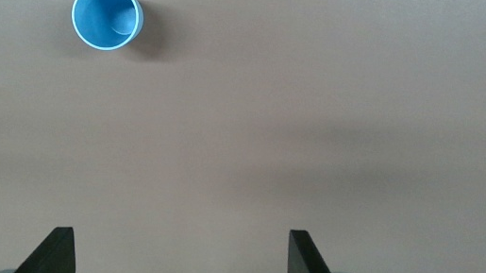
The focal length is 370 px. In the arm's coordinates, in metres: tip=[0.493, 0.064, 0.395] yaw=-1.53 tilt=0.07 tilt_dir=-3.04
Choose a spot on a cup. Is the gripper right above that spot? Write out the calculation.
Cup: pixel (107, 12)
Going straight down, the gripper lands at: (198, 96)
Gap right in the image ≈ -0.126 m
Gap up in the image ≈ 0.123 m
Image right, in the arm's axes = (cos(yaw), sin(yaw)) = (cos(-1.53), sin(-1.53)) = (0.041, -0.999)
Image up, in the arm's axes = (-sin(yaw), cos(yaw)) = (0.999, 0.041)
Move = gap right · image right + gap up · image up = -0.126 · (0.041, -0.999) + 0.123 · (0.999, 0.041) = (0.118, 0.131) m
New position = tip + move = (0.493, 0.064) + (0.118, 0.131) = (0.611, 0.195) m
Length of the move = √(0.118² + 0.131²) = 0.176 m
Lined up (within 0.02 m)? 0.176 ≥ 0.02, so no
